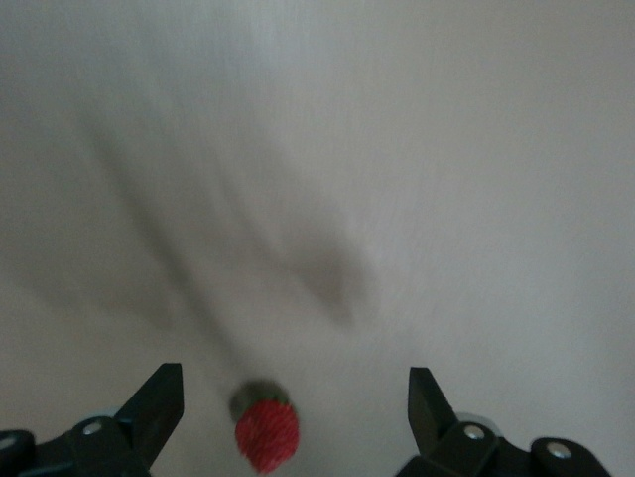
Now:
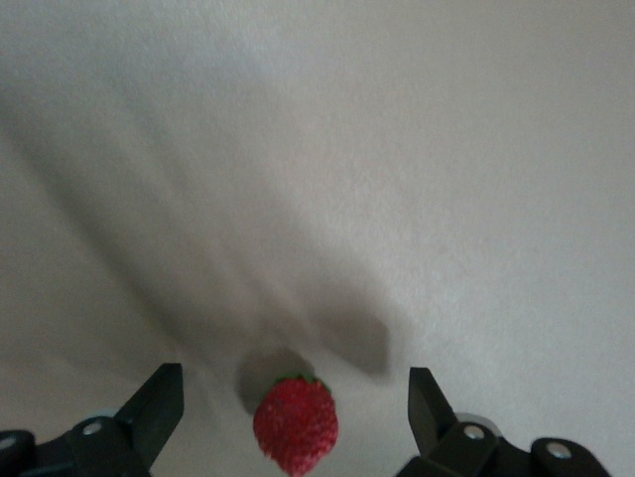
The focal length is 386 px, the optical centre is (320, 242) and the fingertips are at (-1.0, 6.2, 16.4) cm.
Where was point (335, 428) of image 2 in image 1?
[296, 441]
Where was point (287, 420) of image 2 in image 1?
[260, 432]
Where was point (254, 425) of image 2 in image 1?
[237, 429]
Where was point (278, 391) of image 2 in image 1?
[257, 408]
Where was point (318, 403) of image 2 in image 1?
[287, 421]
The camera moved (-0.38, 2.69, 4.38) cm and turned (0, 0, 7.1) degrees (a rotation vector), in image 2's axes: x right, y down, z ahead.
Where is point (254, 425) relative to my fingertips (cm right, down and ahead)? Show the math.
In image 1: (237, 429)
Lens distortion: small
Without the rotation = (237, 429) rotated by (0, 0, -7.1) degrees = (261, 438)
Shift in y = 438 − 425 = 13 px
Pixels from centre = 438 − 242 = 196 px
Depth = (focal length × move down − pixels from centre × move ahead) / shift = (386 × 2.69 − 196 × 4.38) / 13 = (1038.34 − 858.48) / 13 = 179.86 / 13 = 13.8 cm
Right of the camera = (x − centre x) × depth / focal length = (254 − 320) × 13.8 / 386 = -2.4 cm
Down from the camera = (y − centre y) × depth / focal length = (425 − 242) × 13.8 / 386 = 6.5 cm
Offset = (right, down, depth) − fingertips = (-2.4, 6.5, 13.8) − (-1.0, 6.2, 16.4) = (-1.4, 0.3, -2.6) cm
Would the fingertips close on that exact spot? yes
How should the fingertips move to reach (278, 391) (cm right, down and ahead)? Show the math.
In image 1: (257, 408)
Lens distortion: small, but the point shifts too little to triangulate reliably
Depth ≈ 14.7 cm
Right of the camera = (x − centre x) × depth / focal length = (278 − 320) × 14.7 / 386 = -1.6 cm
Down from the camera = (y − centre y) × depth / focal length = (391 − 242) × 14.7 / 386 = 5.7 cm
Offset = (right, down, depth) − fingertips = (-1.6, 5.7, 14.7) − (-1.0, 6.2, 16.4) = (-0.6, -0.5, -1.7) cm
Would the fingertips close on that exact spot? yes
